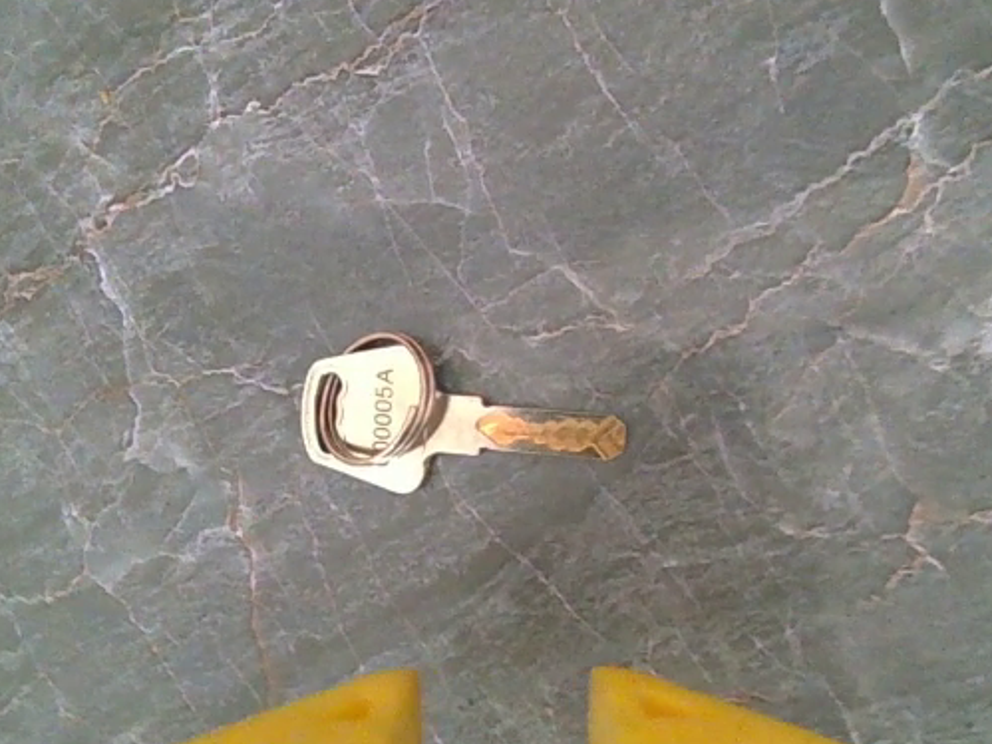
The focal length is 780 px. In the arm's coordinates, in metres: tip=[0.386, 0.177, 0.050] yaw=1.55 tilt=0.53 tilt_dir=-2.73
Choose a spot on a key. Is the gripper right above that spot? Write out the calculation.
Key: at (444, 430)
Where the gripper would land: (555, 638)
Gap right in the image ≈ -0.018 m
Gap up in the image ≈ 0.033 m
Image right, in the arm's axes = (cos(yaw), sin(yaw)) = (cos(1.55), sin(1.55)) = (0.021, 1.000)
Image up, in the arm's axes = (-sin(yaw), cos(yaw)) = (-1.000, 0.021)
Move = gap right × image right + gap up × image up = -0.018 × (0.021, 1.000) + 0.033 × (-1.000, 0.021) = (-0.033, -0.017) m
Target = tip + move = (0.386, 0.177) + (-0.033, -0.017) = (0.353, 0.160) m
Distance to move = √((-0.033)² + (-0.017)²) = 0.037 m
Lined up (within 0.02 m)? 0.037 ≥ 0.02, so no
